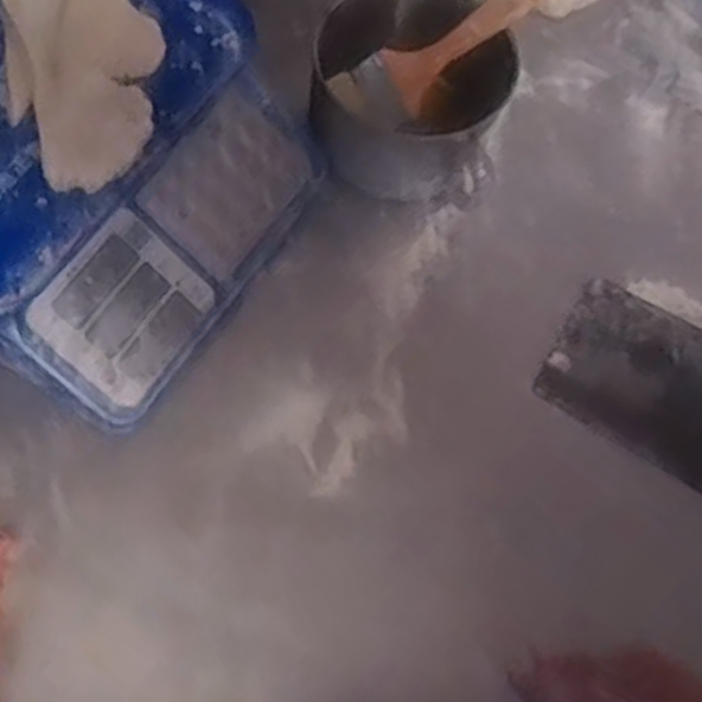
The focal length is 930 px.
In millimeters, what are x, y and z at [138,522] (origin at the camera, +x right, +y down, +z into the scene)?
(-140, 112, 600)

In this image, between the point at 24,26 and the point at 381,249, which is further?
the point at 381,249

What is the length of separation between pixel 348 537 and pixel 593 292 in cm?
26.3

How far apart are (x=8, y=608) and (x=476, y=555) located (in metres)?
0.299

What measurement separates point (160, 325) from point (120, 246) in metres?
0.060

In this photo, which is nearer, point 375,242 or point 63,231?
point 63,231

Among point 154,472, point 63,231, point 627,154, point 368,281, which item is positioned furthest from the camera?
point 627,154

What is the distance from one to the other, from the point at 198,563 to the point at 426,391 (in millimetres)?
197

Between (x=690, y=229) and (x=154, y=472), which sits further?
(x=690, y=229)

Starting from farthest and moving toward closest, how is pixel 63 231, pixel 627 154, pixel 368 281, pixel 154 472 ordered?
pixel 627 154
pixel 368 281
pixel 154 472
pixel 63 231

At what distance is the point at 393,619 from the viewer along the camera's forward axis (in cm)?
60.8

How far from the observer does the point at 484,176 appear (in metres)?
0.651

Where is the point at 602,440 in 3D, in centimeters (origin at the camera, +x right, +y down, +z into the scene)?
(17.0, 6.0, 67.8)

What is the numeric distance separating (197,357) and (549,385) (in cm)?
24.9

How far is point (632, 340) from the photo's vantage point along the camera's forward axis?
2.306 ft

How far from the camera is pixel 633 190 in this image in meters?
0.759

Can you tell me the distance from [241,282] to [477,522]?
22.6cm

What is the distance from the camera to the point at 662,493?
67.2cm

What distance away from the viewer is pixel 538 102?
30.53 inches

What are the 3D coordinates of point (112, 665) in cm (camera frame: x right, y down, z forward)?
(-14.7, 19.2, 56.6)

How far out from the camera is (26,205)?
561 millimetres

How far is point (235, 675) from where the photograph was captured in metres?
0.582

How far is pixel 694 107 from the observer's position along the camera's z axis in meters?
0.804
